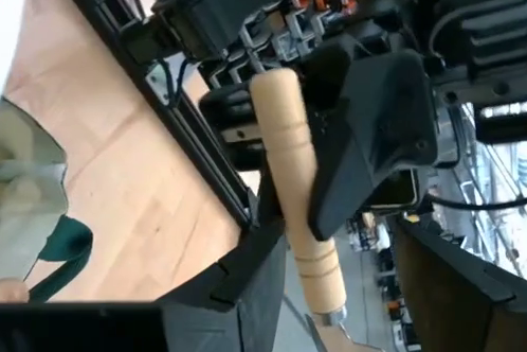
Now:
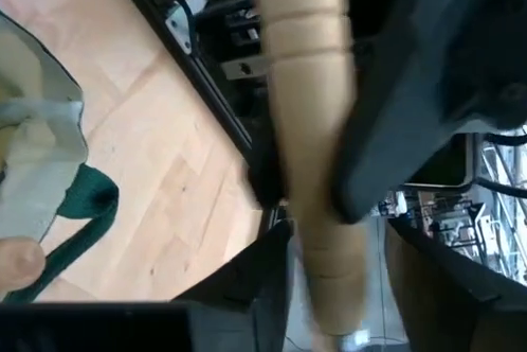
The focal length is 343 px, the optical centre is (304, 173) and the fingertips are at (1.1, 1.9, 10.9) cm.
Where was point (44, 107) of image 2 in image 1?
[33, 168]
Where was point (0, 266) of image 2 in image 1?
out of view
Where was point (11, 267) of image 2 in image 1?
[3, 300]
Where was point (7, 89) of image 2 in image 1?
[1, 153]
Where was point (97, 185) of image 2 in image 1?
[74, 232]
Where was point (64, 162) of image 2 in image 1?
[47, 214]
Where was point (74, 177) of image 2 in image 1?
[55, 226]
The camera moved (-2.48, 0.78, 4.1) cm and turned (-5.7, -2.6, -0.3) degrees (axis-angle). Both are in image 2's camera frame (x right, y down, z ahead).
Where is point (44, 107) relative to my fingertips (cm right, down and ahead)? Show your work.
In image 1: (33, 168)
Lens distortion: small
Corrected for the turn = (33, 168) rotated by (5.7, 2.6, 0.3) degrees = (56, 133)
Parallax in y = 133 - 107 = 26 px
Pixels from centre = 133 - 173 = -40 px
Depth = (focal length · move down - pixels from centre · move ahead) / parallax = (343 · 0.78 - (-40) · 4.1) / 26 = (267.54 - (-164)) / 26 = 431.54 / 26 = 16.6 cm
Right of the camera = (x - centre x) · depth / focal length = (44 - 304) · 16.6 / 343 = -12.6 cm
Down from the camera = (y - centre y) · depth / focal length = (107 - 173) · 16.6 / 343 = -3.2 cm
Offset = (right, down, depth) - fingertips = (-12.6, -3.2, 16.6) - (1.1, 1.9, 10.9) = (-13.7, -5.1, 5.7) cm
Between the fingers? no
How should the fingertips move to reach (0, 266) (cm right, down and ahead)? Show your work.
In image 1: out of view, so can't triangulate
Depth ≈ 10.2 cm
Right of the camera ≈ -9.2 cm
Down from the camera ≈ 2.8 cm
Offset = (right, down, depth) - fingertips = (-9.2, 2.8, 10.2) - (1.1, 1.9, 10.9) = (-10.3, 0.9, -0.7) cm
Between the fingers? no
